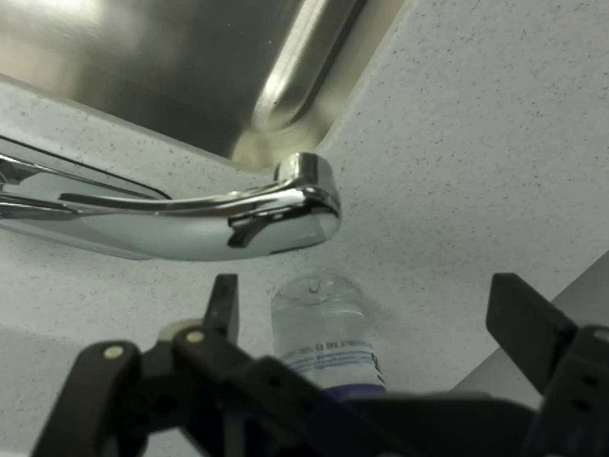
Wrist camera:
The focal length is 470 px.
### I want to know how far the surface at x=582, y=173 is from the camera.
33.6 cm

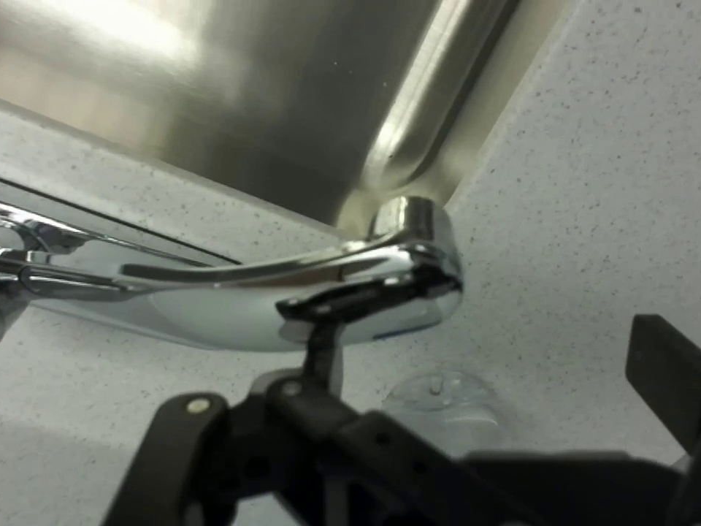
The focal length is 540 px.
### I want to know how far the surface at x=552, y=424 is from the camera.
36.3 cm

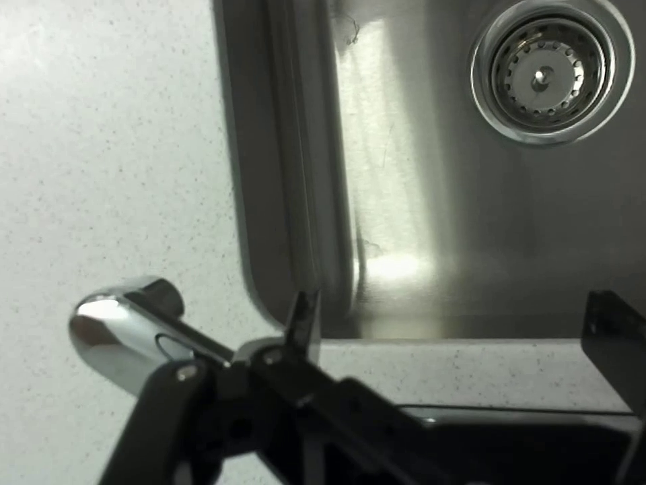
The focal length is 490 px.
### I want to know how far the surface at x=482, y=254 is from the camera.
38.7 cm

